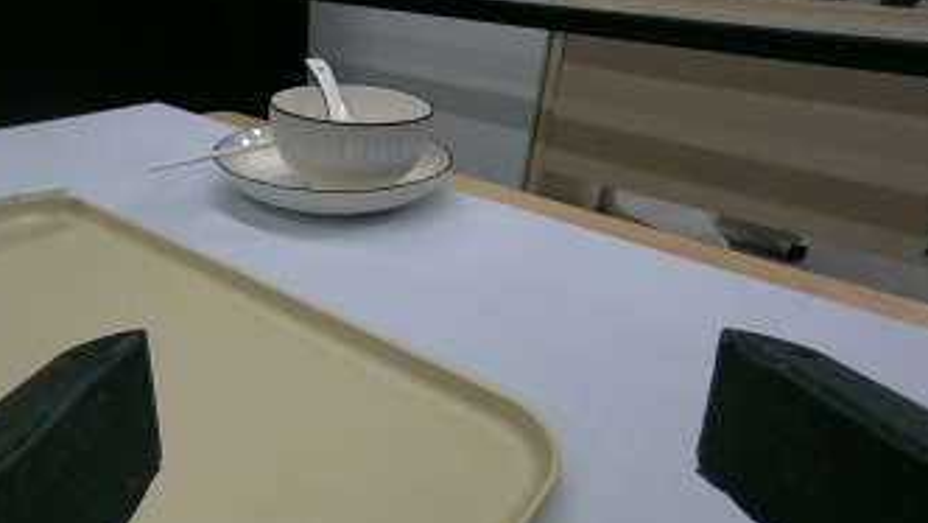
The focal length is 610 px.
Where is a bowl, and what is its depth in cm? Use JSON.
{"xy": [359, 155], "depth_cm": 39.2}
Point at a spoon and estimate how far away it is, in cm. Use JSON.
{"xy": [334, 88], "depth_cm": 46.2}
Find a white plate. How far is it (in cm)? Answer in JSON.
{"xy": [300, 199], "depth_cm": 39.8}
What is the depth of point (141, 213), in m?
0.42
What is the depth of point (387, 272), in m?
0.36
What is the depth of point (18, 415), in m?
0.07
